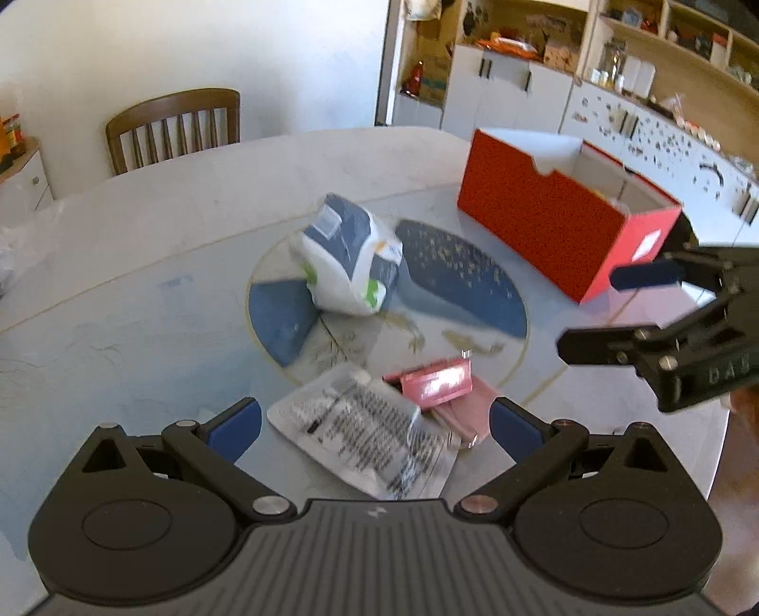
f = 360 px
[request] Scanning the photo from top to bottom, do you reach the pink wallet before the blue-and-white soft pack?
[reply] No
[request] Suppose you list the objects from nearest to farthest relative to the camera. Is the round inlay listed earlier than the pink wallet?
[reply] No
